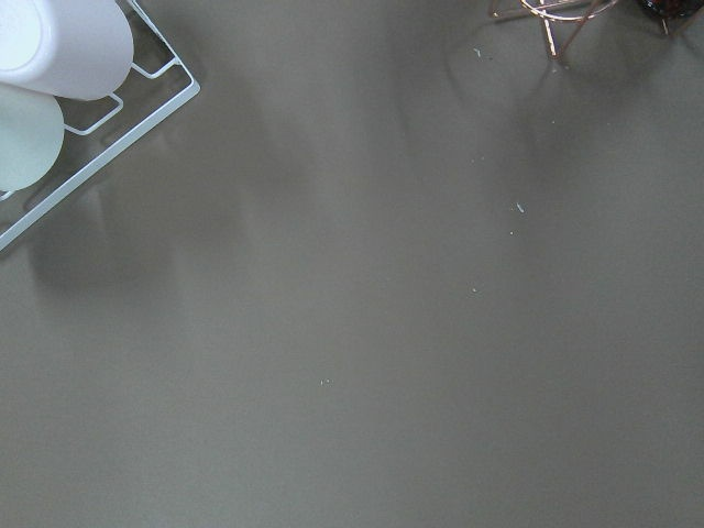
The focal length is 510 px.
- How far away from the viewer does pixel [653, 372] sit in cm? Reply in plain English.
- Pixel [653, 372] sits 37.5 cm from the camera.
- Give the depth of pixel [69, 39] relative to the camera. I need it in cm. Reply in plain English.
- Pixel [69, 39] is at a depth of 29.7 cm.
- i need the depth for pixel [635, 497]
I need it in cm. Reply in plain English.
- Seen from the camera, pixel [635, 497] lies at a depth of 37.0 cm.
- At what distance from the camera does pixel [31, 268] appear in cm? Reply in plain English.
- Relative to the camera, pixel [31, 268] sits at a depth of 41.9 cm.
